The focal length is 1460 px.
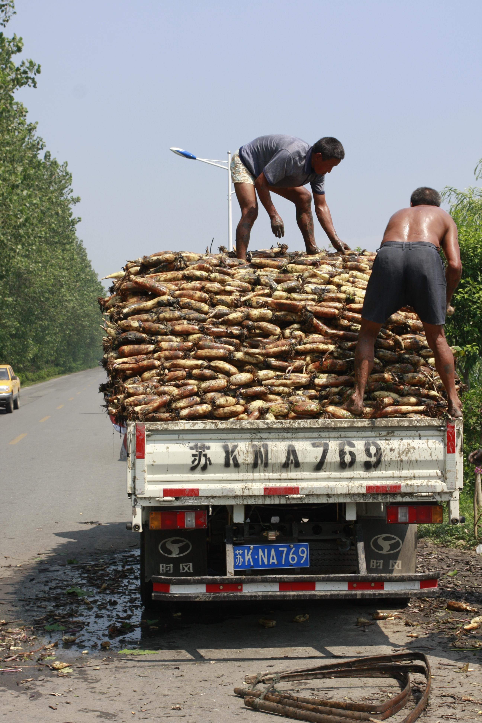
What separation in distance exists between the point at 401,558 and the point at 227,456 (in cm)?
189

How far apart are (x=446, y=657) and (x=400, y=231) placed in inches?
118

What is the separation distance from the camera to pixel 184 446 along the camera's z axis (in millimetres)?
9578

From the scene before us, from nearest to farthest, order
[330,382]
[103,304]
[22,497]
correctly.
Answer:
[330,382], [103,304], [22,497]

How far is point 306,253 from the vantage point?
580 inches

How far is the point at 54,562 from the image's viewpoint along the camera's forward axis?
48.6 feet

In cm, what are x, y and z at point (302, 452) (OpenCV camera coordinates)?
(41, 60, 964)

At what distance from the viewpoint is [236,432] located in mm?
9641

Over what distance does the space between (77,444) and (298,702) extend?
26.7 meters

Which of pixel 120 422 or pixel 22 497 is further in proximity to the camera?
pixel 22 497

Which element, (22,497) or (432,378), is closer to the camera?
(432,378)

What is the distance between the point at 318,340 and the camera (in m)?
11.4

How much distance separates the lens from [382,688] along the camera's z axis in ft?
26.9

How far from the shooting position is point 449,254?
414 inches

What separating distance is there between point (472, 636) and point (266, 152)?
6304 mm

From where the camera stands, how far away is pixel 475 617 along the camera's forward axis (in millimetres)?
10672

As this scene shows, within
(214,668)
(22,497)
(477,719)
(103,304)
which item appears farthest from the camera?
(22,497)

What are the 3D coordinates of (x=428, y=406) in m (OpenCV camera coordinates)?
(1.34, 0.32, 10.48)

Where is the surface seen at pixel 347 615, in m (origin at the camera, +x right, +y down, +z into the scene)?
(0.83, 1.98, 11.37)

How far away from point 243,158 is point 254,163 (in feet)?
0.42

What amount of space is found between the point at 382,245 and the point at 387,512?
188 centimetres

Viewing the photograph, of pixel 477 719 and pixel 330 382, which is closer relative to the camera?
pixel 477 719

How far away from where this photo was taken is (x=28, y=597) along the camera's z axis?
12.3m
